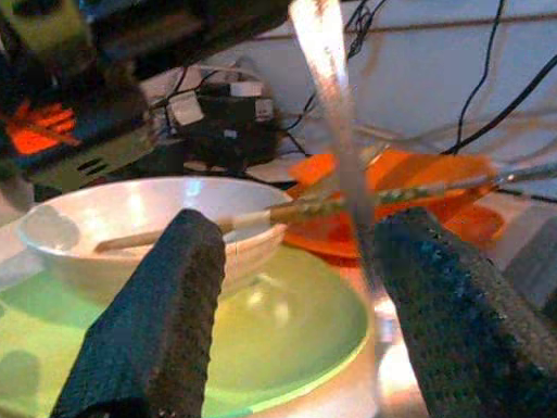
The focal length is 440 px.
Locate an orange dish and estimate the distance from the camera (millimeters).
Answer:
[425, 169], 442 millimeters

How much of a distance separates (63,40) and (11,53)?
1.4cm

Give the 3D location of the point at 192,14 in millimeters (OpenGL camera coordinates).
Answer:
(-18, 41, -90)

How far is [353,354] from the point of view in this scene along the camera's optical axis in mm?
198

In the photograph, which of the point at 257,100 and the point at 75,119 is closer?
the point at 75,119

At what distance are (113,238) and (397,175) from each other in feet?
0.959

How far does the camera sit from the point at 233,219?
0.799 ft

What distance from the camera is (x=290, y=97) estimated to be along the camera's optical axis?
688 mm

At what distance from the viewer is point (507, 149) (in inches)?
19.26

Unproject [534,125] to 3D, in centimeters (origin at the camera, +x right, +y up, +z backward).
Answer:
(27.3, 8.9, -46.2)

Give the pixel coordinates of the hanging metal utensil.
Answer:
(336, 108)

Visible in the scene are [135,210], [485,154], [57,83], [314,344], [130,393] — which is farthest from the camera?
[485,154]

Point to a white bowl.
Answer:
[128, 229]

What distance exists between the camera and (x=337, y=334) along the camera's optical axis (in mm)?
224

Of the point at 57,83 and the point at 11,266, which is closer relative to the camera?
the point at 57,83

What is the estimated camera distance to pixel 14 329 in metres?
0.220

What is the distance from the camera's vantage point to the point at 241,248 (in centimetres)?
20.6

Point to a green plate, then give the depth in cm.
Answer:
(270, 319), 24.2 cm

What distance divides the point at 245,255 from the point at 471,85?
40.0 cm

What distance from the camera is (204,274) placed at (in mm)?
84

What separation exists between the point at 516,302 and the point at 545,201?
46.9cm
